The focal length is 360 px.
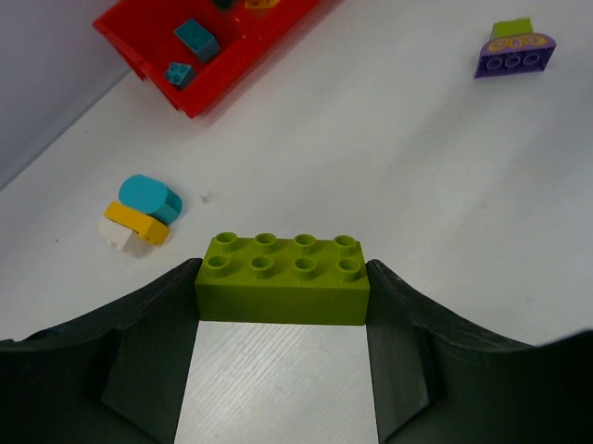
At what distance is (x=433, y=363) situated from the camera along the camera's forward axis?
69 mm

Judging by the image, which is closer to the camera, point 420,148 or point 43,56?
point 420,148

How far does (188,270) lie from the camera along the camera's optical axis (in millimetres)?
131

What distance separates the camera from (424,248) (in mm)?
315

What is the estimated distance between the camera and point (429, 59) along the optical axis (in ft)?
1.28

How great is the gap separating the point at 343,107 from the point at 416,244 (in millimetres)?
173

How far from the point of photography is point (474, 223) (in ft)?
1.02

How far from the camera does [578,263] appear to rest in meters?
0.28

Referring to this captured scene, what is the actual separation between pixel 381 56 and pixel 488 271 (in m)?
0.26

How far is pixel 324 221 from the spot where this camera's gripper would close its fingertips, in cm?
20.4

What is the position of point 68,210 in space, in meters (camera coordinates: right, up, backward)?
(-0.277, 0.021, -0.441)

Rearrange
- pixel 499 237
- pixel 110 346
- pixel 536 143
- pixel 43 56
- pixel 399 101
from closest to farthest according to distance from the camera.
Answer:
pixel 110 346, pixel 499 237, pixel 536 143, pixel 399 101, pixel 43 56

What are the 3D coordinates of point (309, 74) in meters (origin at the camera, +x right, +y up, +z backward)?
(0.019, 0.180, -0.425)

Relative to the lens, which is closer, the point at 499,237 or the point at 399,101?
the point at 499,237

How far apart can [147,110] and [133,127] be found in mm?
29

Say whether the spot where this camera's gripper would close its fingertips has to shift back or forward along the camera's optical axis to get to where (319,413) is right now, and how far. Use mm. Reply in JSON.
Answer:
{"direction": "forward", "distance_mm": 138}

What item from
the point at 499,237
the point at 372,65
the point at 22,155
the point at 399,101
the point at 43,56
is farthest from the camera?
the point at 22,155

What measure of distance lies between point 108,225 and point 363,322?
32.9 cm

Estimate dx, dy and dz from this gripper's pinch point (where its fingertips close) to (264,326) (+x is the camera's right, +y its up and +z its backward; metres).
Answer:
(-0.020, -0.073, -0.176)

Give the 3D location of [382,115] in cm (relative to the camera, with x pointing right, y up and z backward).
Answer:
(9.3, 11.8, -37.8)

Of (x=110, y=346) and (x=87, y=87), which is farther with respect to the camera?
(x=87, y=87)

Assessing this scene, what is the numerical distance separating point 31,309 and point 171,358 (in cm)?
38.8

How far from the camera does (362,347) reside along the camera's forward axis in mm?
298

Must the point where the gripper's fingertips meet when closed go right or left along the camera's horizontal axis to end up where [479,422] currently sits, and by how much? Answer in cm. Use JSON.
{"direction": "right", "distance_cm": 3.5}

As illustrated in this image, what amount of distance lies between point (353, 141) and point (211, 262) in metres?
0.28

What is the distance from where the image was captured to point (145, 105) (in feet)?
1.56

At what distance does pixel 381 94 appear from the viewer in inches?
15.26
